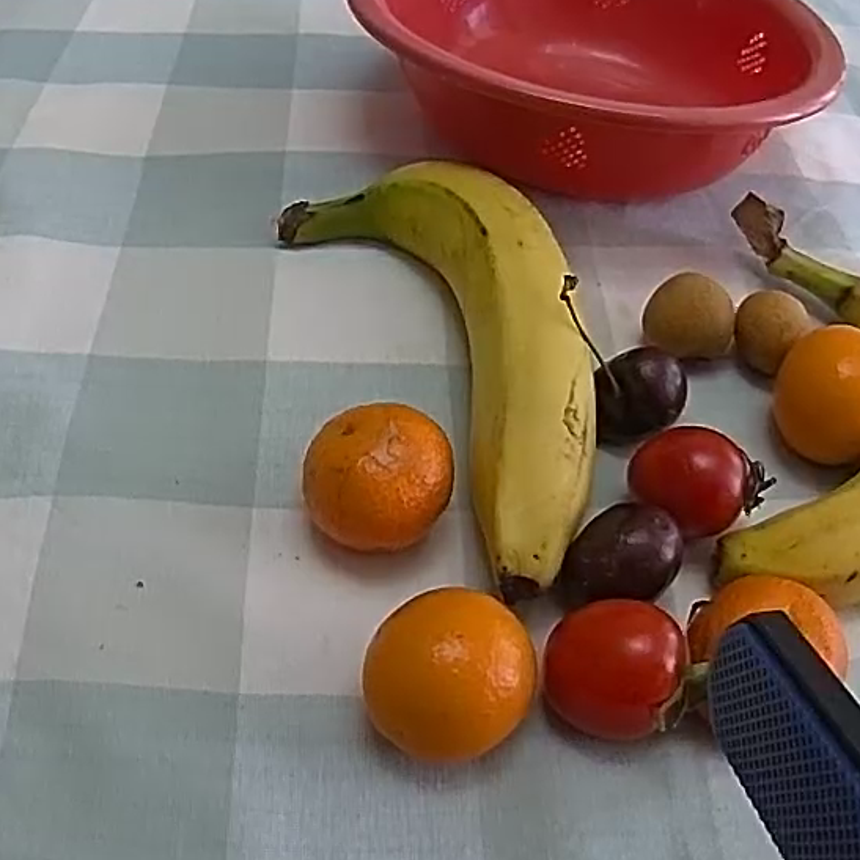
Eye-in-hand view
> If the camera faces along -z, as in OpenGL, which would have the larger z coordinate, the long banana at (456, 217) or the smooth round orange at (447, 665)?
the smooth round orange
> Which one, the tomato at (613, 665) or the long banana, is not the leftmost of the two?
the tomato
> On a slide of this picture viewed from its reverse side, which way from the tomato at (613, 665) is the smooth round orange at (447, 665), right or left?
right
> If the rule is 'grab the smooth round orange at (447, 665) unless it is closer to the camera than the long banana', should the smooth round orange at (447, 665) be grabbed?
no
